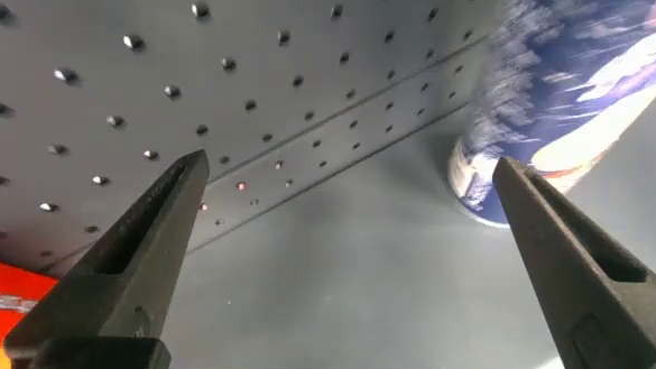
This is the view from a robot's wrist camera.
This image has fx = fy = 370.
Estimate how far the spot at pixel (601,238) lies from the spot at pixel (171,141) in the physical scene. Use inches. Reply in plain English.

Around 6.1 inches, point to point.

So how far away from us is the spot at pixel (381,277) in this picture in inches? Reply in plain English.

That's 8.5 inches.

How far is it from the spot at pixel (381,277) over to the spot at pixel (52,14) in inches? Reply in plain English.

7.3 inches

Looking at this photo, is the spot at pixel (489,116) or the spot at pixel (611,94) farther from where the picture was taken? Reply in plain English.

Probably the spot at pixel (489,116).

